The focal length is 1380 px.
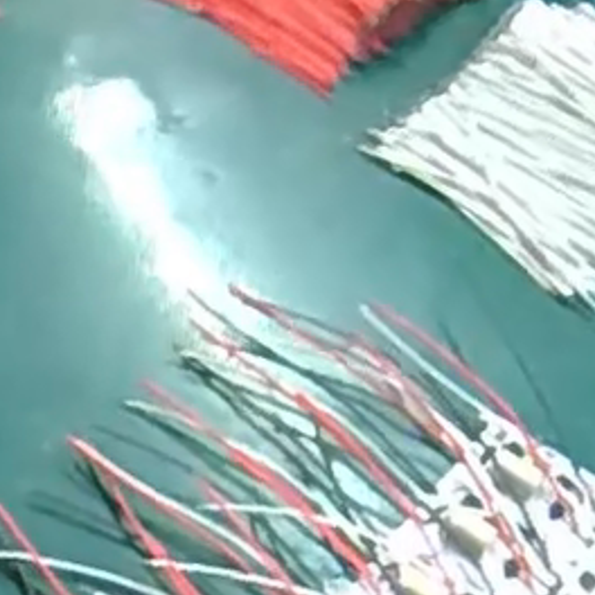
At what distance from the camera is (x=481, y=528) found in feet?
1.17

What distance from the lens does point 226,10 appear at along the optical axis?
478mm

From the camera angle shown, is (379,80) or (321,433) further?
(379,80)

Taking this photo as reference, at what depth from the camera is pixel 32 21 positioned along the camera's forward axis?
0.47 metres

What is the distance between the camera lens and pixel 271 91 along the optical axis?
0.46 meters

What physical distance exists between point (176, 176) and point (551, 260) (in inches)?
4.60

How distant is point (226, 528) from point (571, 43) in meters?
0.20

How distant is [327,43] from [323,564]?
7.58 inches

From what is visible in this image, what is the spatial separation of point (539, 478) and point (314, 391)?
6.4 centimetres

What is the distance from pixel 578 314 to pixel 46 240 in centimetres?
15.8

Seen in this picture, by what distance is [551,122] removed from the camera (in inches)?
17.32

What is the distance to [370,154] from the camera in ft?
1.45

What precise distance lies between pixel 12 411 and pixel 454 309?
132 mm

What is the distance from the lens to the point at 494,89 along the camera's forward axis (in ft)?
1.46

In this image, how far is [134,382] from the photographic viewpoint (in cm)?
37.8

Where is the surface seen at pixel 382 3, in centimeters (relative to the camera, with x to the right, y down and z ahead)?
(2.8, -9.8, 46.8)

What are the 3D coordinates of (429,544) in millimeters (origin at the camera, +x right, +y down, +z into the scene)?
(34, 63, 353)

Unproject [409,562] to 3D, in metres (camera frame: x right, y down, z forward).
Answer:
(0.028, 0.067, 0.349)

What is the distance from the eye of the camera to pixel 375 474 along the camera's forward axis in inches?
14.44
